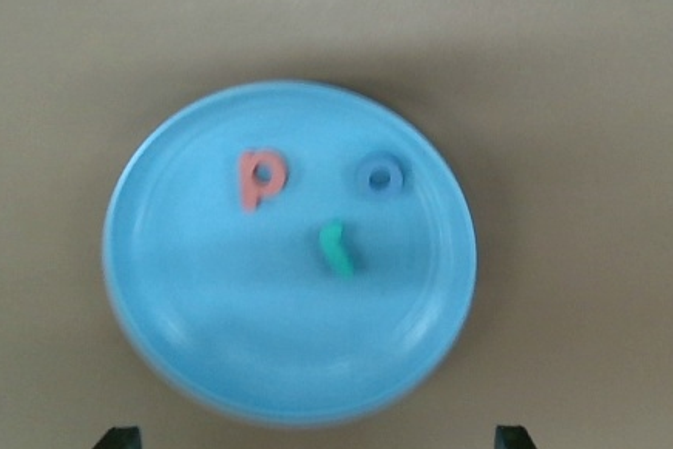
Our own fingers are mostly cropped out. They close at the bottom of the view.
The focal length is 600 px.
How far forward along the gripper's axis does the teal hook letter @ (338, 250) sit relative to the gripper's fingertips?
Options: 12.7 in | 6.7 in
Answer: 6.7 in
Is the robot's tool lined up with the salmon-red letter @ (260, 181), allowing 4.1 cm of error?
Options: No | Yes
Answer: No
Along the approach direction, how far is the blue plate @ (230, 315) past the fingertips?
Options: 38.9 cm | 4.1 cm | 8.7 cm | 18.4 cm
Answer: 18.4 cm
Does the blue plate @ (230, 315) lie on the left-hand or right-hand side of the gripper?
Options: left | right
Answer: left
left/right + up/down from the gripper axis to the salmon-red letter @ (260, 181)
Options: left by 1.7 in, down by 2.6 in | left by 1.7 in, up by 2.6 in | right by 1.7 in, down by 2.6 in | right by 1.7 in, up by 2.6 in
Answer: left by 1.7 in, up by 2.6 in
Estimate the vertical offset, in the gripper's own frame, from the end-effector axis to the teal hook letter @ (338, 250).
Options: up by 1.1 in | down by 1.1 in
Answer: up by 1.1 in
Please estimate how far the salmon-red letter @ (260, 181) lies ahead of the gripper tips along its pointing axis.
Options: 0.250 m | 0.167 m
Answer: 0.167 m
